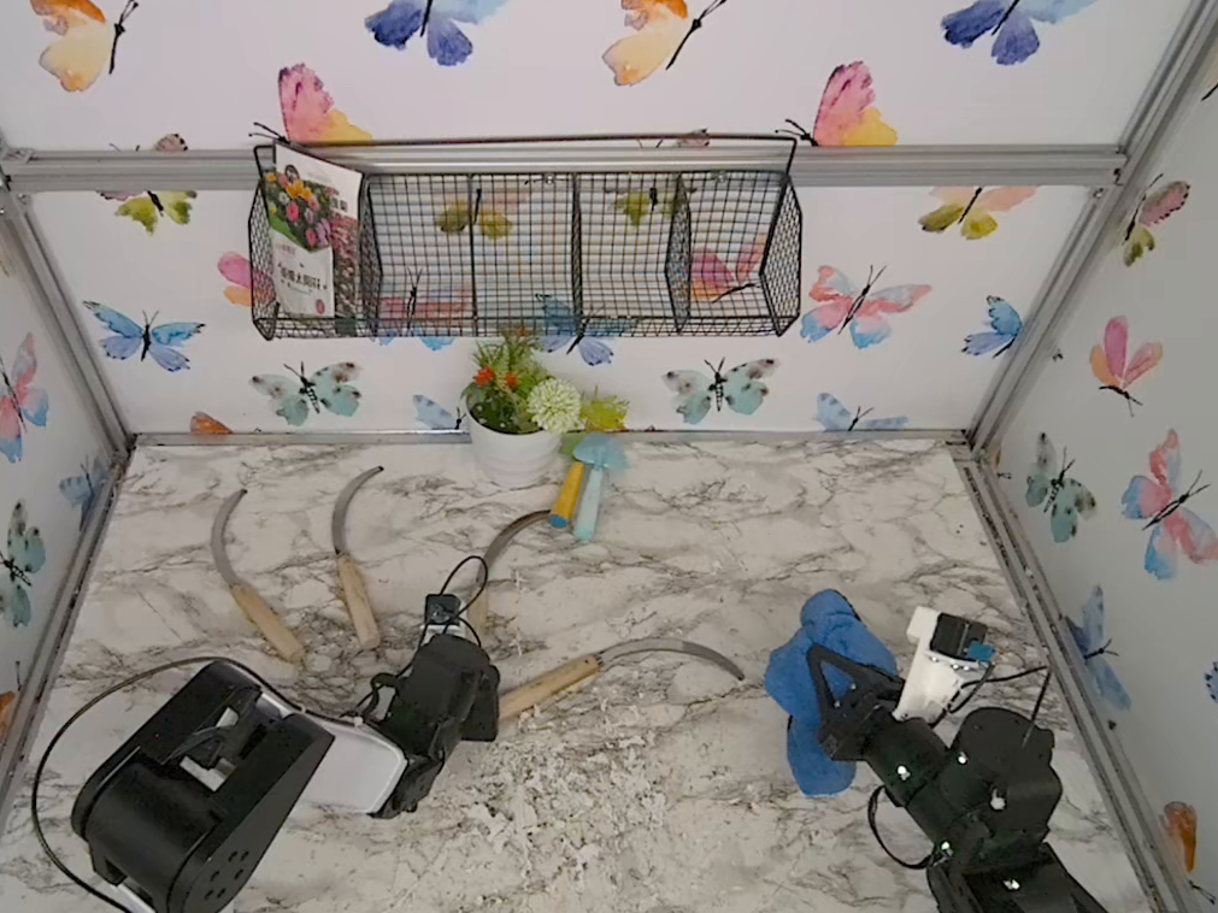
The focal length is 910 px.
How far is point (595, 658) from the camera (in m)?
1.00
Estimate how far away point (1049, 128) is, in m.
0.94
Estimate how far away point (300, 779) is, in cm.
53.1
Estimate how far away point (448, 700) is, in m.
0.78
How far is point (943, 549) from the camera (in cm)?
111.8
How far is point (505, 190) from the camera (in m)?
0.95
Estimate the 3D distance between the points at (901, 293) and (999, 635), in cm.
42.4
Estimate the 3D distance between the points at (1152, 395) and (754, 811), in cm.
60.7
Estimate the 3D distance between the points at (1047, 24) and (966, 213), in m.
0.20
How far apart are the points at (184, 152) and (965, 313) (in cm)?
93.0
